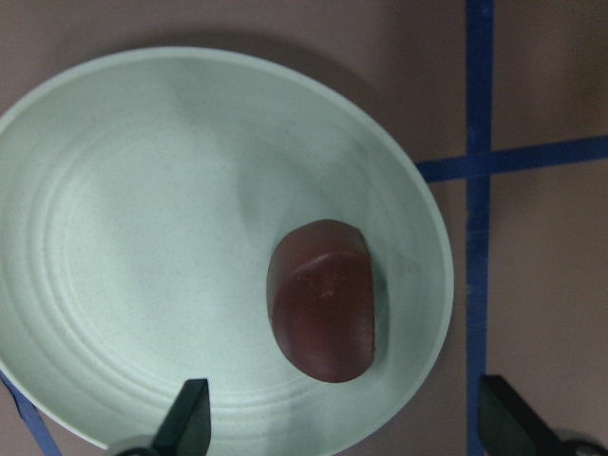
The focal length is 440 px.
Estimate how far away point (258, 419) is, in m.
0.228
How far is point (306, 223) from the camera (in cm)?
18.8
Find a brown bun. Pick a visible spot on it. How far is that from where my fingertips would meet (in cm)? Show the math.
Where the fingertips would meet: pixel (340, 387), depth ≈ 16.0 cm
Brown bun: pixel (323, 298), depth ≈ 15.9 cm
Ahead = object depth - fingertip depth = 15.9 - 16.0 = -0.1 cm
Right of the fingertips ≈ -0.6 cm
Down from the fingertips ≈ -3.3 cm
Total distance = √(ahead² + right² + down²) = √((-0.1)² + (-0.6)² + (-3.3)²) = 3.4 cm
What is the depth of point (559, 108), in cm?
17.1
